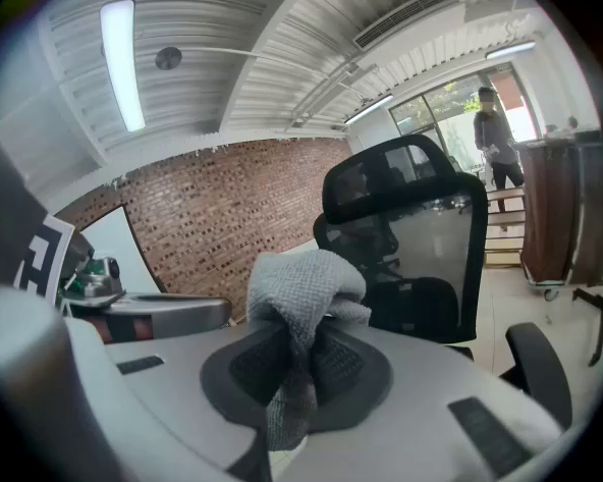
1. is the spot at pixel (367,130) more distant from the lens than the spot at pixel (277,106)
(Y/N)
Y
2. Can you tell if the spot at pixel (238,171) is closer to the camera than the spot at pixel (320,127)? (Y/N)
Y
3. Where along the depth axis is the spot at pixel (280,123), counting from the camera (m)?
Approximately 2.43 m
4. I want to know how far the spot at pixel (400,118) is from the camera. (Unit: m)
Approximately 2.67 m
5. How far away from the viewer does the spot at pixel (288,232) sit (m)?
Approximately 2.38 m
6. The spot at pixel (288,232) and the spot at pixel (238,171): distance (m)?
Approximately 1.17 m
